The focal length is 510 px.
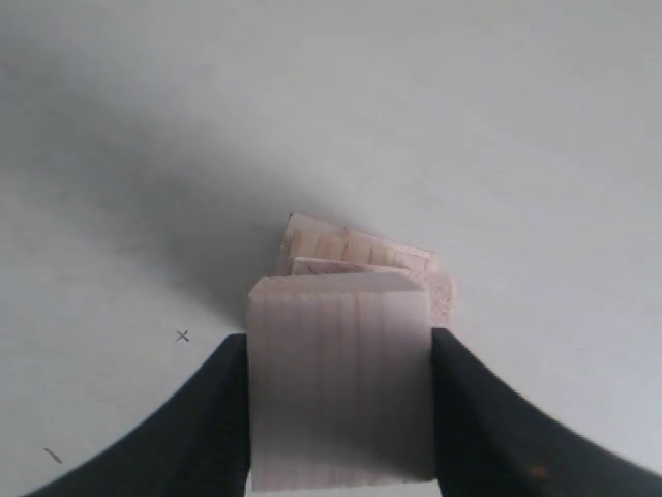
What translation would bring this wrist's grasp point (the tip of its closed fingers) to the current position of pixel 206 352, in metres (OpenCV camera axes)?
(-0.080, 0.045, 0.207)

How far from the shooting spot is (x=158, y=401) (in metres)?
0.323

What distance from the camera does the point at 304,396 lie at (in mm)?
88

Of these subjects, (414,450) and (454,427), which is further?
(454,427)

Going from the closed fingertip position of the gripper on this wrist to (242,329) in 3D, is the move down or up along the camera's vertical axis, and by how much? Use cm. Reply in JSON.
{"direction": "down", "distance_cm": 3.1}

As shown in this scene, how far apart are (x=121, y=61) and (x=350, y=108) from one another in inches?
6.02

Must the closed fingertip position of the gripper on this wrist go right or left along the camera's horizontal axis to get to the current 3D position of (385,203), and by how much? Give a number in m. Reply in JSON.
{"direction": "right", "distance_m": 0.036}

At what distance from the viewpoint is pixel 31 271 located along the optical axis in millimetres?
324

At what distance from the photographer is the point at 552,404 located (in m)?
0.338

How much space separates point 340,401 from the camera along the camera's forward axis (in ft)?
0.351

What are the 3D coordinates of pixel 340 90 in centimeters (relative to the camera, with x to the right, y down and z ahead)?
(0.8, -9.4, 34.5)

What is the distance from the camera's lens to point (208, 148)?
336 millimetres

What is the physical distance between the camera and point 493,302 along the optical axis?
1.118 feet

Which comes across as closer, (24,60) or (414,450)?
(414,450)

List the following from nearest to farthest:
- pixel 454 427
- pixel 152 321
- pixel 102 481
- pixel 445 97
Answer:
1. pixel 102 481
2. pixel 454 427
3. pixel 152 321
4. pixel 445 97

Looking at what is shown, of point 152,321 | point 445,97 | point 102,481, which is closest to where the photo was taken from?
point 102,481

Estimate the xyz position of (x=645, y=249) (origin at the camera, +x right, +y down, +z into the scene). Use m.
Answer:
(0.215, 0.014, 0.350)

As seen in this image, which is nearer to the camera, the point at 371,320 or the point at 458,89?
the point at 371,320

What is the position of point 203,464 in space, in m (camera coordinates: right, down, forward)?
(-0.019, 0.036, 0.078)

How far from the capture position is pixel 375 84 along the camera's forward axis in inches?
13.66

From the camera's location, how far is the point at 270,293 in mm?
111

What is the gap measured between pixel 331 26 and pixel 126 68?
5.45 inches

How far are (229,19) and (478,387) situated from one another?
31.9 cm

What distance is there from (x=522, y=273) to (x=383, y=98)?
15.1 cm

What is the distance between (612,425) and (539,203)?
0.154 m

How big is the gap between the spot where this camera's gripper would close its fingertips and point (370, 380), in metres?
0.029

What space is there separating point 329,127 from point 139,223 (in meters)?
0.139
